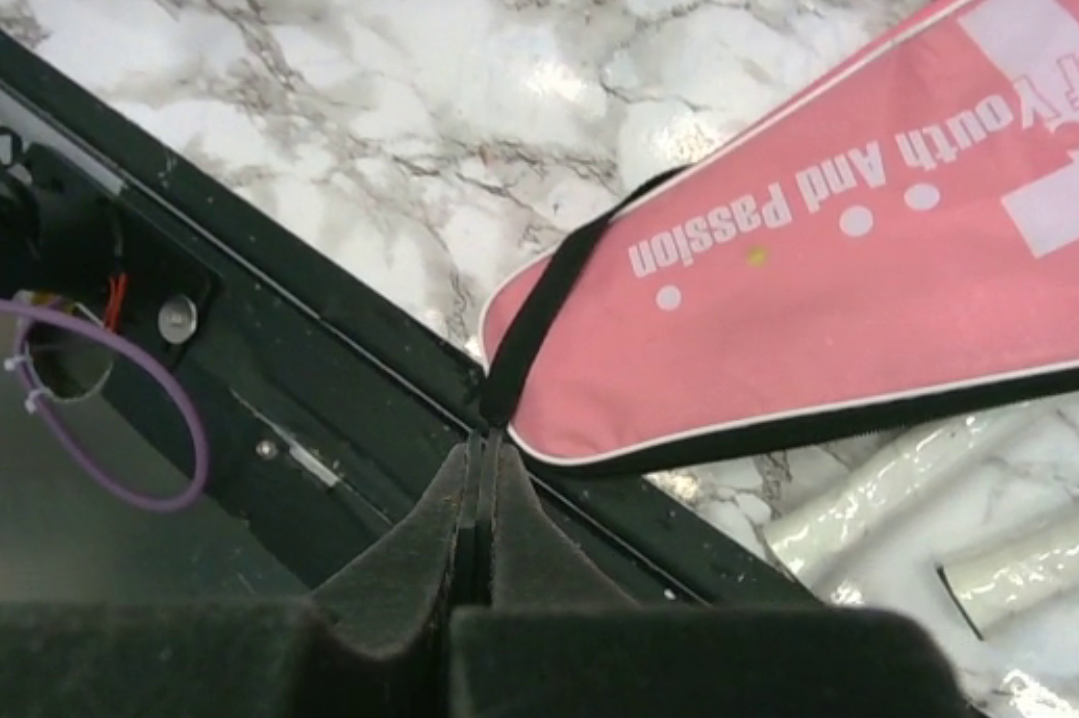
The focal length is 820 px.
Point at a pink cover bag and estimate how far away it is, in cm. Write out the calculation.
Position in the image: (942, 234)
Opposite edges: (805, 93), (1004, 401)
Apparent span = sqrt((1004 - 805)^2 + (401 - 93)^2) = 367 px
True span ≈ 14.4 cm
Distance = focal length * true span / apparent span = 820 * 14.4 / 367 = 32.2 cm
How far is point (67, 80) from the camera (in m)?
0.556
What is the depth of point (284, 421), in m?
0.463
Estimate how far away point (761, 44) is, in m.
0.363
